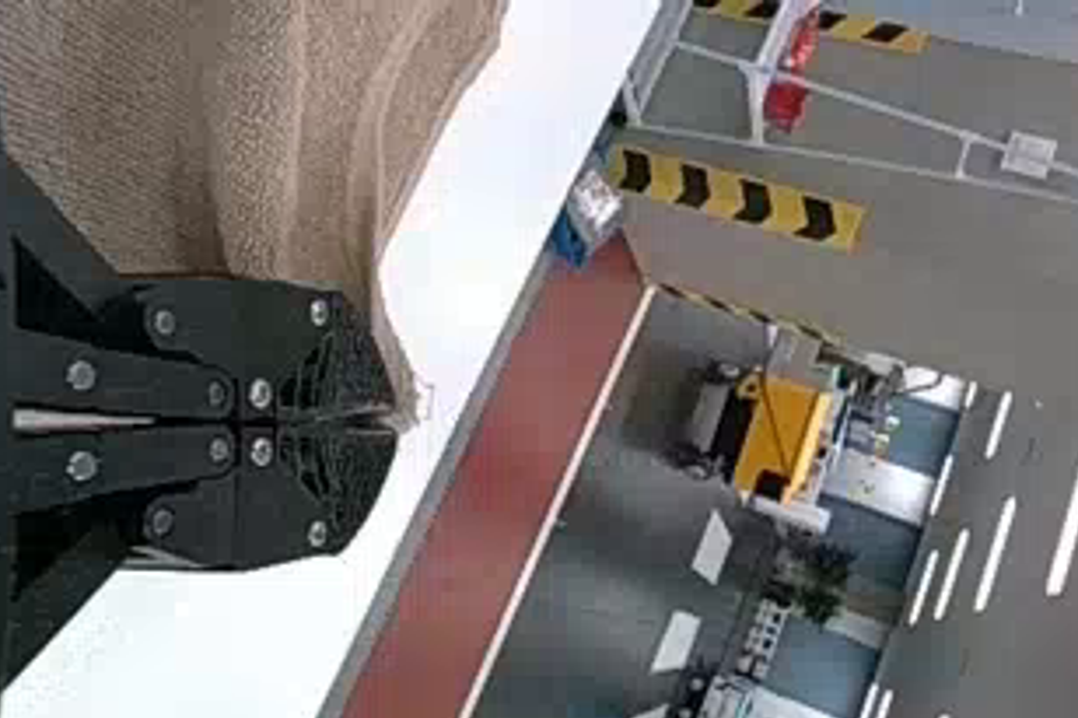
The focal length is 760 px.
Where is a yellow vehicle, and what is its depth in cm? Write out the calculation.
Location: (757, 415)
Endpoints: (735, 490), (772, 377)
Apparent size = sqrt((772 - 735)^2 + (490 - 377)^2) = 119 px
Actual size ≈ 72.6 cm
Distance from the camera = focal length * actual size / apparent size = 760 * 72.6 / 119 = 463.7 cm
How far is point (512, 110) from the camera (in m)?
0.372
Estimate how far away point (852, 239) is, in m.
2.104
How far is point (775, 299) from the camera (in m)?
2.656
